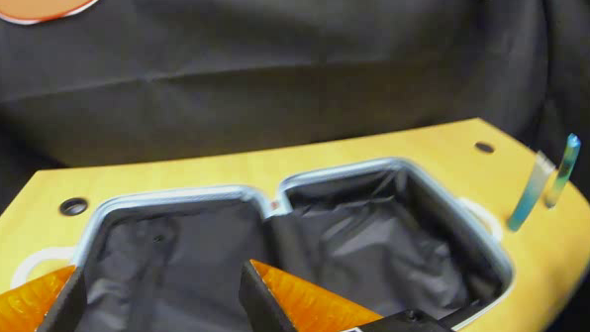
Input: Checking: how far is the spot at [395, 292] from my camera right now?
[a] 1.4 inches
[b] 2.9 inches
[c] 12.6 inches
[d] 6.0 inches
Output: c
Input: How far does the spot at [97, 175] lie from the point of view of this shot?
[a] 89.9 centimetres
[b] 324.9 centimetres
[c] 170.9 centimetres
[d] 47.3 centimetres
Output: d
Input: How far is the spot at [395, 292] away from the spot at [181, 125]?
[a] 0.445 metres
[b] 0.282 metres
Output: a
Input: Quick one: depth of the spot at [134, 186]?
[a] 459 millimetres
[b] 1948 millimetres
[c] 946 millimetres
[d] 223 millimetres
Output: a
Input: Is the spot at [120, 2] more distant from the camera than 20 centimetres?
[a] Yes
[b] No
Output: a
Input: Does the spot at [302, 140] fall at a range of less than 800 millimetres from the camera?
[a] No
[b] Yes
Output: b
